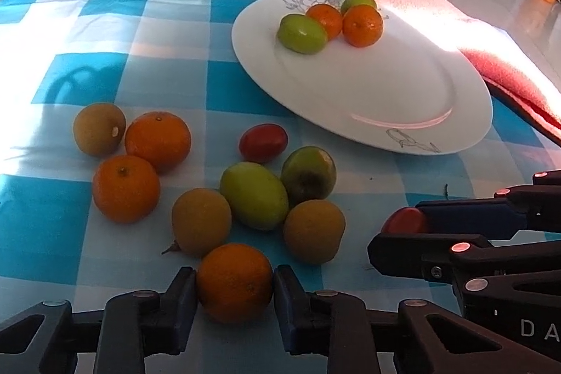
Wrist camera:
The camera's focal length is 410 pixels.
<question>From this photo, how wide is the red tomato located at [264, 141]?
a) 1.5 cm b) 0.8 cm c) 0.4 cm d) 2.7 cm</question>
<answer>d</answer>
